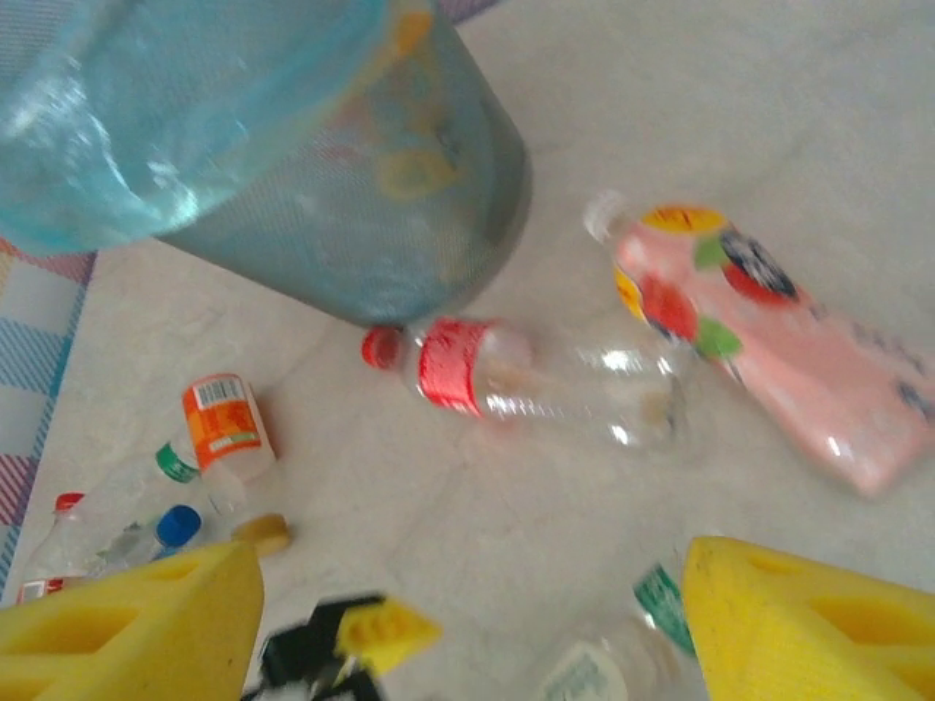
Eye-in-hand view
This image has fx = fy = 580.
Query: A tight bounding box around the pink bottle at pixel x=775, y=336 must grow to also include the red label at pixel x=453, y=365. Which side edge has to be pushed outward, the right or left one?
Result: left
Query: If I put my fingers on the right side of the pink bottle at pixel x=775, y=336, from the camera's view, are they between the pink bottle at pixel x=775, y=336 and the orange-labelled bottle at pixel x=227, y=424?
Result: no
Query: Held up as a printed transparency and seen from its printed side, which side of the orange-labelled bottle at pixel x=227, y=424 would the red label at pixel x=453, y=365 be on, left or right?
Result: right
